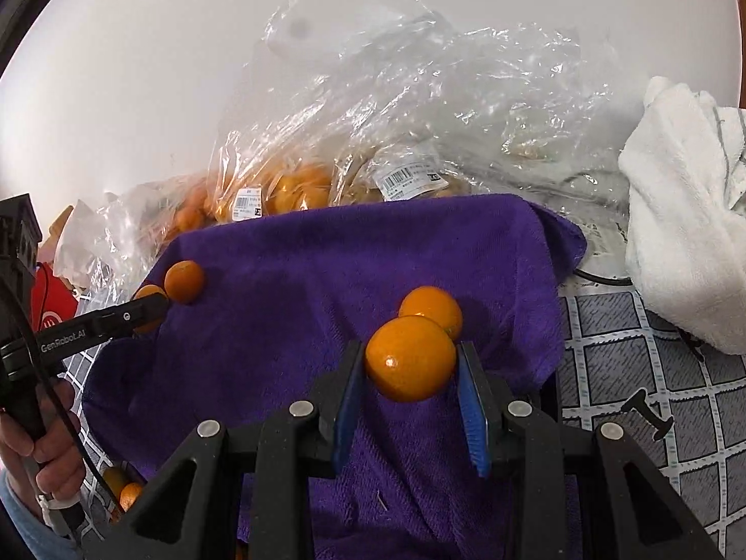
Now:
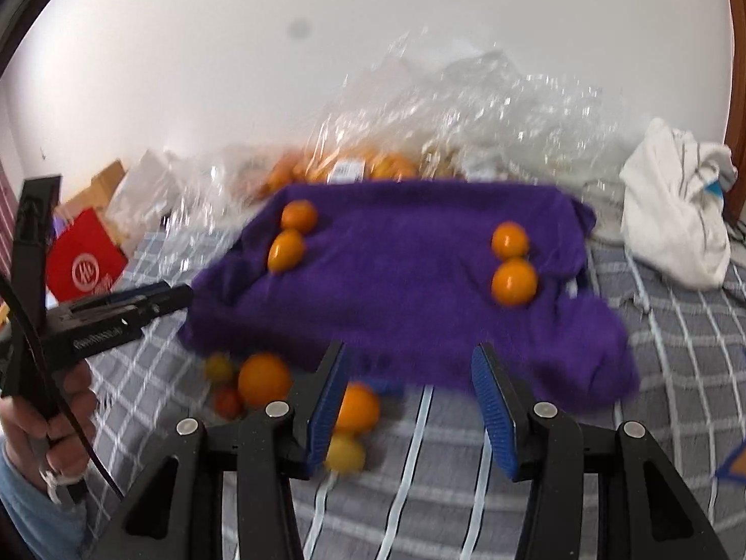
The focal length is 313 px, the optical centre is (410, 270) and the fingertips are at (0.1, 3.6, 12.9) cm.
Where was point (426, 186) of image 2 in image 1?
[323, 219]
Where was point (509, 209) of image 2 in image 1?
[443, 242]
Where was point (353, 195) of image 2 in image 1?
[244, 240]
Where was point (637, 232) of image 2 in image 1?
[655, 262]
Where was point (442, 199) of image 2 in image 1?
[348, 235]
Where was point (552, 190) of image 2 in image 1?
[510, 201]
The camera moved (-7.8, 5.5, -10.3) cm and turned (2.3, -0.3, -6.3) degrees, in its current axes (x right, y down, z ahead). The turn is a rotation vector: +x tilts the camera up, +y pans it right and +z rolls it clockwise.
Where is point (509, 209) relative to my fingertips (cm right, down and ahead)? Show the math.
In image 1: (443, 242)
Lens distortion: too large to triangulate
Depth by eye ≈ 30.6 cm
Right of the camera ≈ 10.2 cm
Down from the camera ≈ -6.2 cm
Offset = (right, down, depth) − fingertips = (10.2, -6.2, 30.6) − (0.1, 3.6, 12.9) = (10.1, -9.8, 17.7) cm
Between the fingers? no
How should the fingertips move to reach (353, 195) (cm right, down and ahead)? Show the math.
In image 1: (244, 240)
Lens distortion: too large to triangulate
Depth by eye ≈ 34.9 cm
Right of the camera ≈ -6.5 cm
Down from the camera ≈ -8.6 cm
Offset = (right, down, depth) − fingertips = (-6.5, -8.6, 34.9) − (0.1, 3.6, 12.9) = (-6.6, -12.2, 22.0) cm
Between the fingers? no
